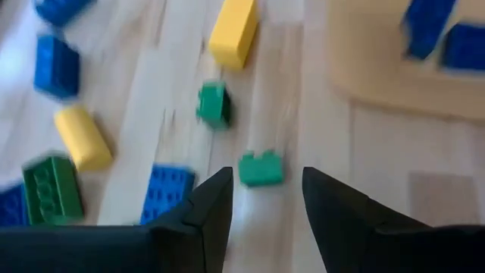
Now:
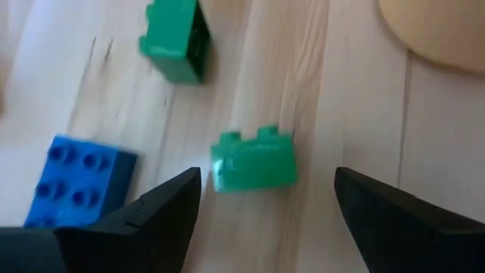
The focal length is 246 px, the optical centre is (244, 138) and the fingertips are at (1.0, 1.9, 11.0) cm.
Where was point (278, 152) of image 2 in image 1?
[274, 165]
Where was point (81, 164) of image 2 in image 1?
[170, 178]
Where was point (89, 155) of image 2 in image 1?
[173, 173]
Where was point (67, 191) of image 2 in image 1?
[163, 194]
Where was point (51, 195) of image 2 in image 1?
[155, 197]
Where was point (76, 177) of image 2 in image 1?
[167, 185]
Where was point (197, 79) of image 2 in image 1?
[226, 125]
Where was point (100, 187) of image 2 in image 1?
[180, 190]
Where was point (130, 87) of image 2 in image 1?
[188, 133]
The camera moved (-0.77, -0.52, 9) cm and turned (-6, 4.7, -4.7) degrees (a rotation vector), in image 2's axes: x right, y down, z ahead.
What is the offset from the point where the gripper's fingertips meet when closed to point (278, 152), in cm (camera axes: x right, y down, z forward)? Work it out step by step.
In image 1: (274, 165)
Lens distortion: small
Without the rotation = (274, 165) rotated by (6, -4.7, 4.7) degrees = (252, 141)
Shift in x = 252 - 278 = -26 px
Pixels from centre = 252 - 244 = 8 px
Depth = (focal length * move right - pixels from centre * move ahead) / shift = (246 * (-0.77) - 8 * 9) / (-26) = (-189.42 - 72) / (-26) = -261.42 / (-26) = 10.1 cm
Right of the camera = (x - centre x) * depth / focal length = (278 - 244) * 10.1 / 246 = 1.4 cm
Down from the camera = (y - centre y) * depth / focal length = (152 - 138) * 10.1 / 246 = 0.6 cm
Offset = (right, down, depth) - fingertips = (1.4, 0.6, 10.1) - (1.0, 1.9, 11.0) = (0.4, -1.3, -0.9) cm
If I closed now, would that point be between the fingertips? maybe
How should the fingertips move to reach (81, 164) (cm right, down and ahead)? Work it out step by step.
In image 1: (170, 178)
Lens distortion: small
Without the rotation = (170, 178) rotated by (6, -4.7, 4.7) degrees = (146, 146)
Shift in x = 146 - 81 = 65 px
Pixels from centre = 146 - 244 = -98 px
Depth = (focal length * move right - pixels from centre * move ahead) / shift = (246 * (-0.77) - (-98) * 9) / 65 = (-189.42 - (-882)) / 65 = 692.58 / 65 = 10.7 cm
Right of the camera = (x - centre x) * depth / focal length = (81 - 244) * 10.7 / 246 = -7.1 cm
Down from the camera = (y - centre y) * depth / focal length = (164 - 138) * 10.7 / 246 = 1.1 cm
Offset = (right, down, depth) - fingertips = (-7.1, 1.1, 10.7) - (1.0, 1.9, 11.0) = (-8.1, -0.8, -0.3) cm
If I closed now, would that point be between the fingertips? no
